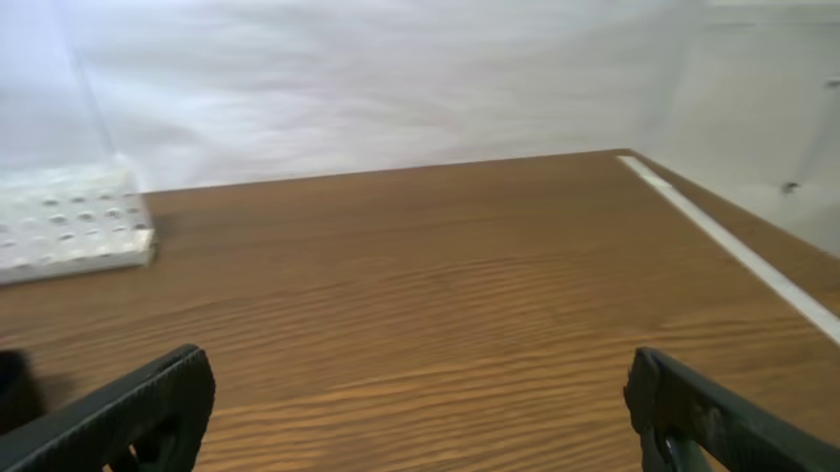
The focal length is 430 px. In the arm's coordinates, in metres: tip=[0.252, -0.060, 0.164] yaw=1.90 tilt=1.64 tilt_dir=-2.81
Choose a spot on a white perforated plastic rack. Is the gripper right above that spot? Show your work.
White perforated plastic rack: at (74, 215)
Spot straight below the gripper: below the picture
Offset right in the picture ≈ -0.329 m
Offset up in the picture ≈ 0.249 m
Picture right, in the arm's axes = (cos(yaw), sin(yaw)) = (cos(1.90), sin(1.90)) = (-0.323, 0.946)
Picture up, in the arm's axes = (-sin(yaw), cos(yaw)) = (-0.946, -0.323)
Move = offset right × picture right + offset up × picture up = -0.329 × (-0.323, 0.946) + 0.249 × (-0.946, -0.323) = (-0.129, -0.392) m
Target = tip + move = (0.252, -0.060) + (-0.129, -0.392) = (0.123, -0.452) m
Length of the move = √((-0.129)² + (-0.392)²) = 0.413 m
Lined up (within 0.02 m)? 0.413 ≥ 0.02, so no
